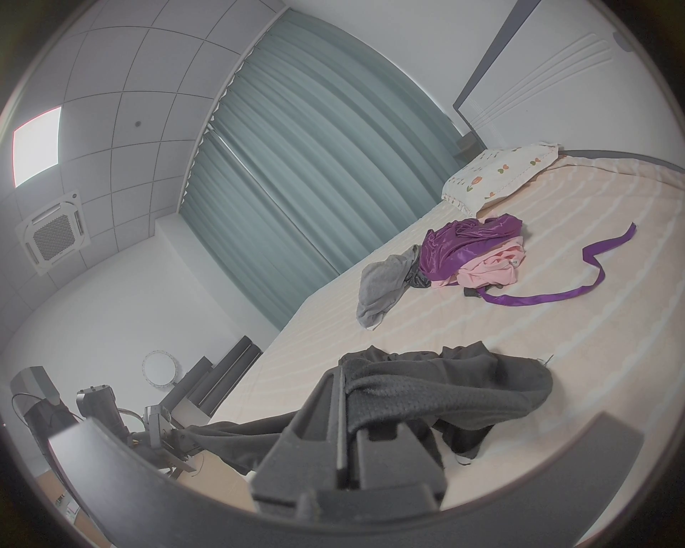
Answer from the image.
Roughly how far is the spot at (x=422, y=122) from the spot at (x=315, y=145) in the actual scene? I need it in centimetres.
92.0 centimeters
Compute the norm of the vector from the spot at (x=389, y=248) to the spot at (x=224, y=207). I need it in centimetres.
218.0 centimeters
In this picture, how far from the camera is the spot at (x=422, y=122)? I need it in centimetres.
112.0 centimeters
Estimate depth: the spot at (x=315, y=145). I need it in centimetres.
144.1 centimeters
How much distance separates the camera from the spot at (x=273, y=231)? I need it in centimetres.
201.3 centimeters
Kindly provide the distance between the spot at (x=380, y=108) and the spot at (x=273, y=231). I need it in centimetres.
162.3 centimeters
